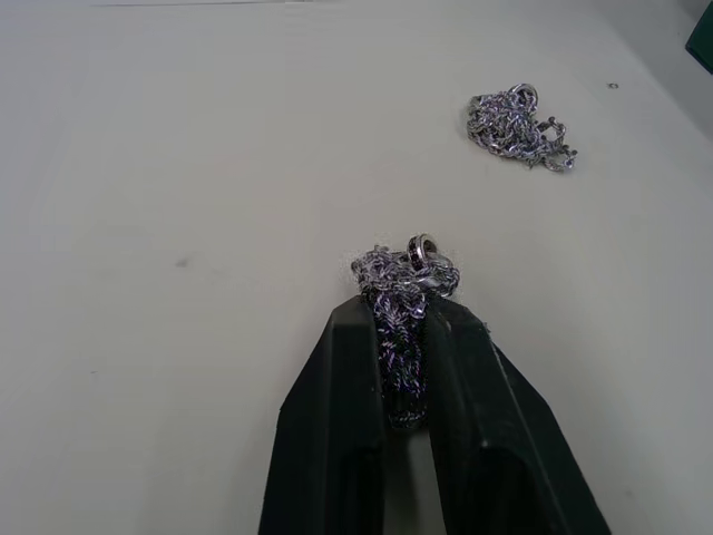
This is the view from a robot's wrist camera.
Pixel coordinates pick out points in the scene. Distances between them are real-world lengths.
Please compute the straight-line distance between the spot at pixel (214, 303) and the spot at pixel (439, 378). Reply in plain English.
Measured in 3D, the distance from the spot at pixel (214, 303) to the spot at pixel (439, 378) is 2.3 inches.

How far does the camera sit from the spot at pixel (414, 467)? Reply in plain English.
The range from the camera to the spot at pixel (414, 467) is 3.3 inches.

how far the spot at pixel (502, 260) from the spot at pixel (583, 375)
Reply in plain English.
In the real scene, the spot at pixel (502, 260) and the spot at pixel (583, 375) are separated by 1.3 inches, point to point.

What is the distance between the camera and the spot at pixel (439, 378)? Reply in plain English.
Relative to the camera, the spot at pixel (439, 378) sits at a depth of 2.9 inches.

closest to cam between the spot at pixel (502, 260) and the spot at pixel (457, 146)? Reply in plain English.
Weighing the spot at pixel (502, 260) against the spot at pixel (457, 146) for camera distance, the nearer is the spot at pixel (502, 260).

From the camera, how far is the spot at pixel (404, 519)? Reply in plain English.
In camera coordinates, the spot at pixel (404, 519) has a depth of 3.1 inches.

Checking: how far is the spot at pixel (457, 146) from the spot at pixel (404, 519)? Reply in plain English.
Going straight from the spot at pixel (457, 146) to the spot at pixel (404, 519) covers 4.3 inches.

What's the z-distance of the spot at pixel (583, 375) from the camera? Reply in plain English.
Along the camera's viewing axis, the spot at pixel (583, 375) is 3.8 inches out.

